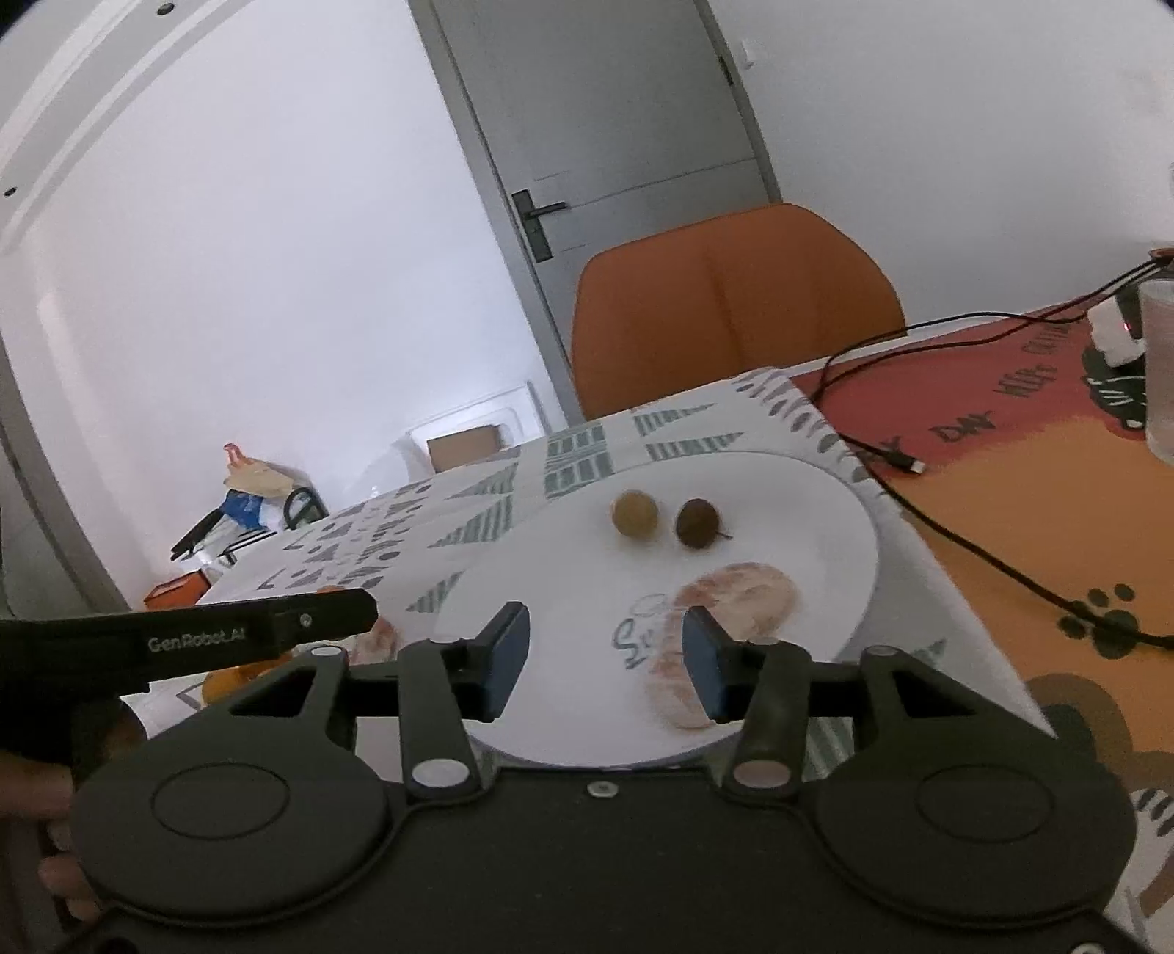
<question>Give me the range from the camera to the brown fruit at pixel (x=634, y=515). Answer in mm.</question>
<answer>300</answer>
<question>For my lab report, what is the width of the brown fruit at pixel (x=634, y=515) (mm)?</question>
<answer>26</answer>
